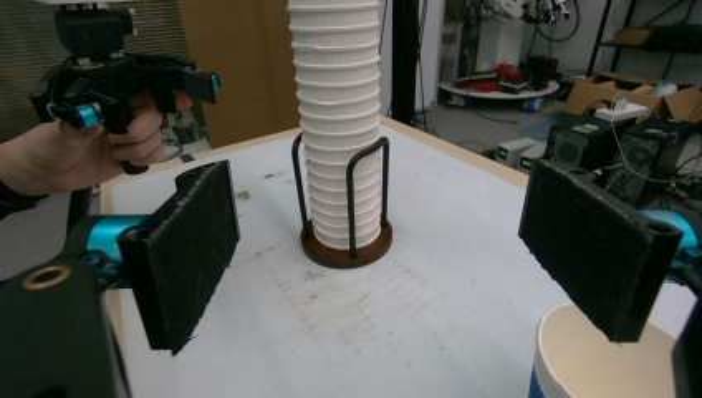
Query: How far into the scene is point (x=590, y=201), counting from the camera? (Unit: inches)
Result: About 3in from the camera.
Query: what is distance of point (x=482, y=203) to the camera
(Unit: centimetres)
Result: About 48cm.
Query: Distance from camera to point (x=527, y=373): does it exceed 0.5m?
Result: No.
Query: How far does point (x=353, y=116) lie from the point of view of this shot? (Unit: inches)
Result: The camera is 12in from point (x=353, y=116).
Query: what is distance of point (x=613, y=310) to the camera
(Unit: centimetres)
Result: About 7cm from the camera.
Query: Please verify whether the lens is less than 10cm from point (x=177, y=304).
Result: Yes.
